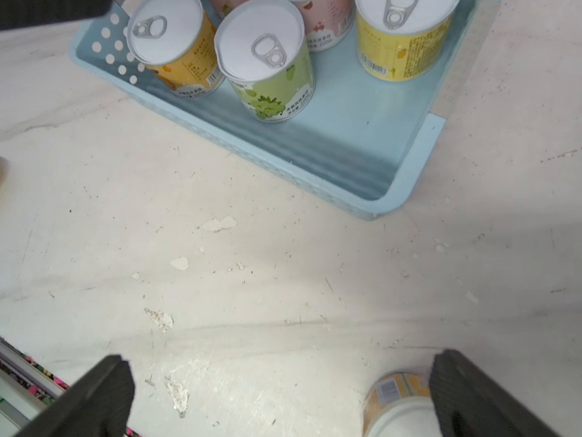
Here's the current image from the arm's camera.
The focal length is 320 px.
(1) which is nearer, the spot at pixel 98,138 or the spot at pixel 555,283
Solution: The spot at pixel 555,283
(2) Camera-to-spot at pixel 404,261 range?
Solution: Approx. 25.2 centimetres
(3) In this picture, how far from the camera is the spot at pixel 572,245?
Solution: Approx. 23.3 centimetres
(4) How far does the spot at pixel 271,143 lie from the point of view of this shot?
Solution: Approx. 29.0 centimetres
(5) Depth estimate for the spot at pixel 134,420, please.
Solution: Approx. 27.2 centimetres
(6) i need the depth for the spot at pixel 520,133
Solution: Approx. 25.2 centimetres
